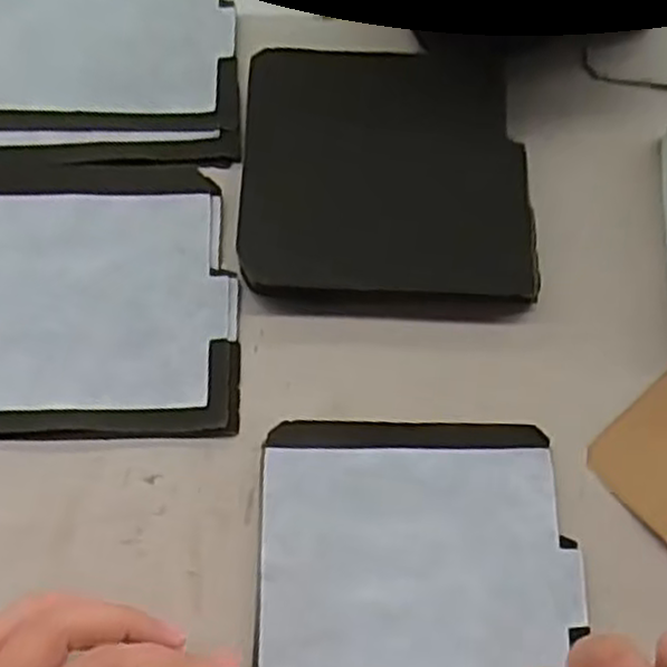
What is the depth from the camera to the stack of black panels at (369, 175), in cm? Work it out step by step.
Opposite edges: (241, 181), (528, 181)
Physical size parallel to the image plane ≈ 13.7 cm
Apparent size = 528 − 241 = 287 px
Focal length ≈ 810 px
Depth = focal length × physical size ÷ apparent size = 810 × 13.7 ÷ 287 = 38.7 cm
